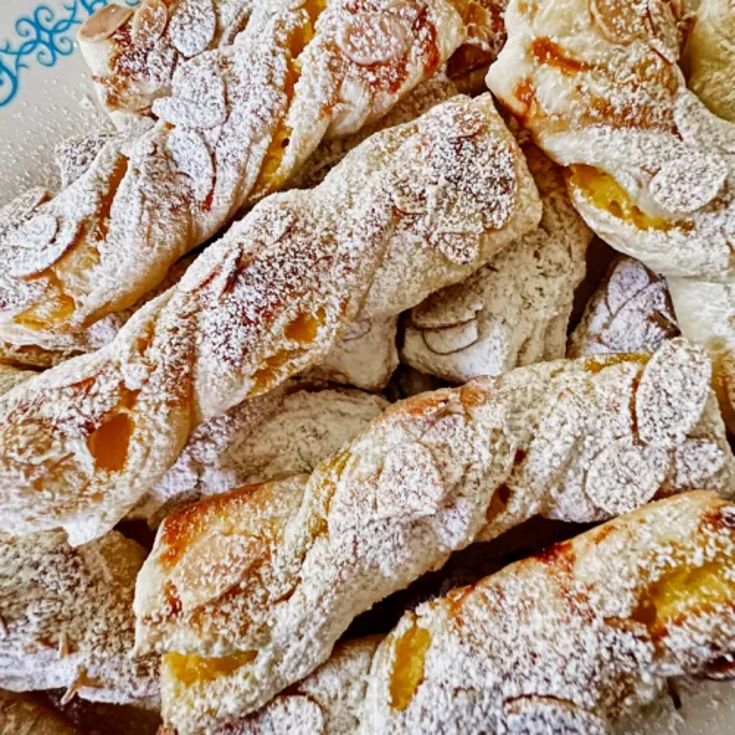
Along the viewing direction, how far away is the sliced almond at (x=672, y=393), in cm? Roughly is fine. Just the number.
21
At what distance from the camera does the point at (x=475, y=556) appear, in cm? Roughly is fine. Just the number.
24
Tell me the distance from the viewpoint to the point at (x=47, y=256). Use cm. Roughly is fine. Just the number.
22
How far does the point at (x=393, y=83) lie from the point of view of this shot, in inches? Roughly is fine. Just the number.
9
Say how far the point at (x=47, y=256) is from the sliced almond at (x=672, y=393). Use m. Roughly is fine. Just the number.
0.11
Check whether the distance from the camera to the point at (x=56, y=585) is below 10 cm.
No.
